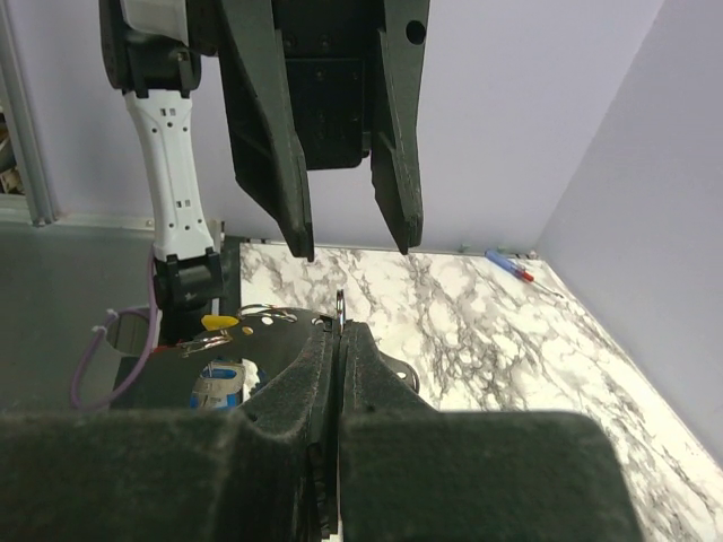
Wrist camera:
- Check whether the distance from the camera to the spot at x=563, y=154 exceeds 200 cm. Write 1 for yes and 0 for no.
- 0
